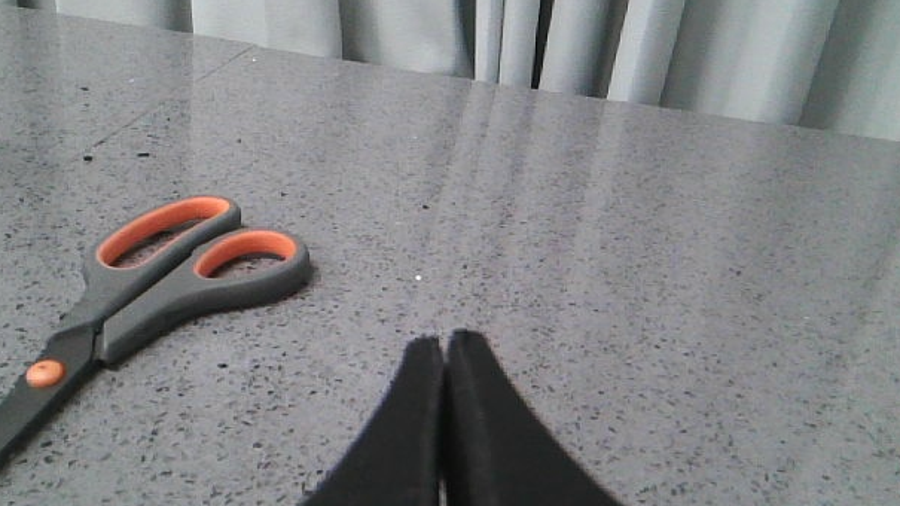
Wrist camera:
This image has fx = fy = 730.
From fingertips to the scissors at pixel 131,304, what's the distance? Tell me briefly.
My estimate: 176 mm.
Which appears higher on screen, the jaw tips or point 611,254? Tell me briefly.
Point 611,254 is higher in the photo.
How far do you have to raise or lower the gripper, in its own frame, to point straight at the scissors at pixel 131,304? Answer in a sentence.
Move the gripper 55 mm down.
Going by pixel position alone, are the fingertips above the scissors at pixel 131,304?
No.
